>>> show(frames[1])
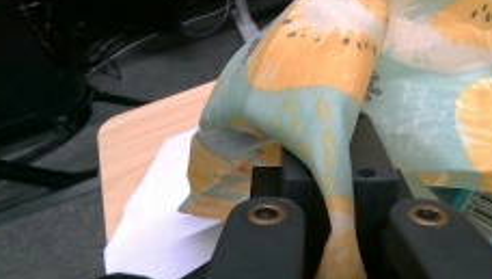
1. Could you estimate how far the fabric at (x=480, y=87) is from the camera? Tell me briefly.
13.9 cm from the camera.
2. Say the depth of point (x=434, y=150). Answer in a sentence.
It's 12.3 cm away.
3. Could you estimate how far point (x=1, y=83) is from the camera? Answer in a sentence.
The depth is 144.7 cm.
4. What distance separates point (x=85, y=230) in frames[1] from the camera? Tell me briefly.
127.4 cm.
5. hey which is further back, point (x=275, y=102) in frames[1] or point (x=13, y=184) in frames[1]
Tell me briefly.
point (x=13, y=184) in frames[1]
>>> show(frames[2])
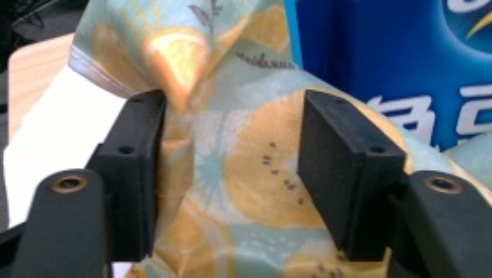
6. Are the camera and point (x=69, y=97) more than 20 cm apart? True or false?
True.
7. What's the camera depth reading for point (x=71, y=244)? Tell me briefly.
Close to 5.6 cm.
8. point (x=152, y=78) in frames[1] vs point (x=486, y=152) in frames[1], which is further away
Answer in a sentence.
That's point (x=152, y=78) in frames[1].
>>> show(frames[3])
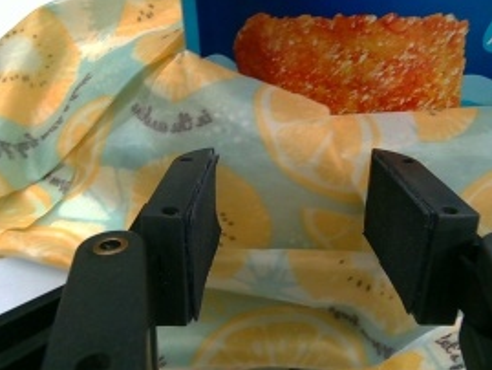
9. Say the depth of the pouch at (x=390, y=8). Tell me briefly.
Estimated at 10.5 cm.
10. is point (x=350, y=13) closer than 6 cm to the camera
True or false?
False.
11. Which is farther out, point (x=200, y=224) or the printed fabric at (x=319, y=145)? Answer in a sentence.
The printed fabric at (x=319, y=145) is further away.
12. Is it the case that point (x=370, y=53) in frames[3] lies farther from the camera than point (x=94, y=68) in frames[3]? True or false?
False.
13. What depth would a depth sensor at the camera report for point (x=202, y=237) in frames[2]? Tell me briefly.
Looks like 12.2 cm.
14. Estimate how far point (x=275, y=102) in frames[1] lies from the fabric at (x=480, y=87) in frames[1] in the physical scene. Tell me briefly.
About 7.6 cm, straight-line.
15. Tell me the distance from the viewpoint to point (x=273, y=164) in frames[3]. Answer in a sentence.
It's about 11.8 cm away.
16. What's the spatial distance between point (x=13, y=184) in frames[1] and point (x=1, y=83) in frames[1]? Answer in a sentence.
My estimate is 30.4 cm.
